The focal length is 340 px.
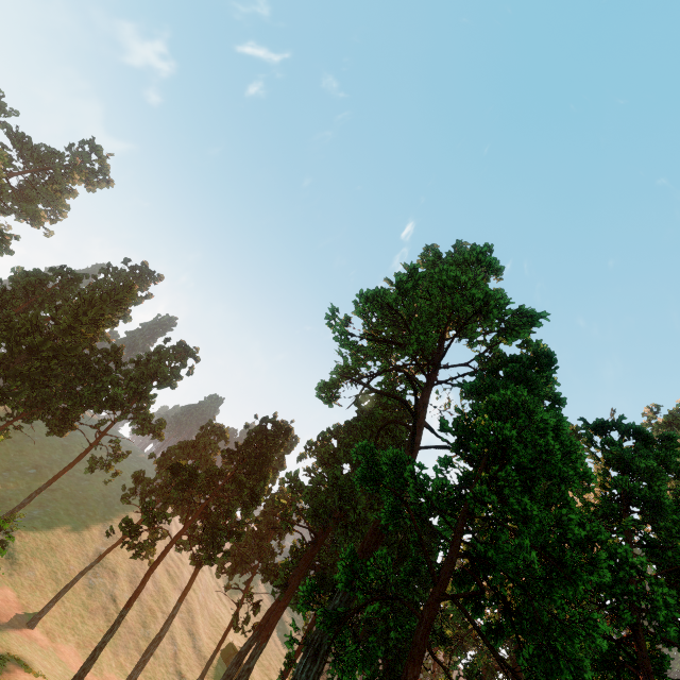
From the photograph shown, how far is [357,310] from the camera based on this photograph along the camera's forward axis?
25156mm

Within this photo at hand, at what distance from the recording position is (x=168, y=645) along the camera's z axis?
145 feet

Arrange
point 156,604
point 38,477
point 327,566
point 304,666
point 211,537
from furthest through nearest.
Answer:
point 38,477 → point 156,604 → point 327,566 → point 211,537 → point 304,666

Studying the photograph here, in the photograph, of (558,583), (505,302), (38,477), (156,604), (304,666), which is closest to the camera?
(558,583)

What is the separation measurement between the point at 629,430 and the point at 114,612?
2257 inches

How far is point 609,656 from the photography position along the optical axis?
1533 cm

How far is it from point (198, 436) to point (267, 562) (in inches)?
668

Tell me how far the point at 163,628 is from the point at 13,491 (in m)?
38.1

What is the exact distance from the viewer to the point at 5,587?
3322cm

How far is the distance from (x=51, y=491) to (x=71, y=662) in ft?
121

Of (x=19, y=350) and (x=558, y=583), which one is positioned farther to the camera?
(x=19, y=350)

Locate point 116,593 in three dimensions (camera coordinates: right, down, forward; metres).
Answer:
(-29.27, 33.17, 44.50)

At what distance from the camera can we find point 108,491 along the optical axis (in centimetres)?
6856

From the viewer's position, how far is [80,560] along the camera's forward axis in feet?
149

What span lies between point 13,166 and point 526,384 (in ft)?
280

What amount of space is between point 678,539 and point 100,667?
4780cm

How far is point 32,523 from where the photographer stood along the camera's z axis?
1804 inches

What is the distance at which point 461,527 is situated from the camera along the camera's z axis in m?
15.5

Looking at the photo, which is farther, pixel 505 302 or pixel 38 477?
pixel 38 477

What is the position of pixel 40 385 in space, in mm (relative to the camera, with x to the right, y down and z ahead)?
(-36122, 5454, 41062)

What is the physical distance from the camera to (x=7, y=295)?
43156 millimetres

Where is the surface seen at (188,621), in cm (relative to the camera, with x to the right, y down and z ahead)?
(-2307, 4283, 5181)

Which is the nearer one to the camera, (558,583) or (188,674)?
(558,583)
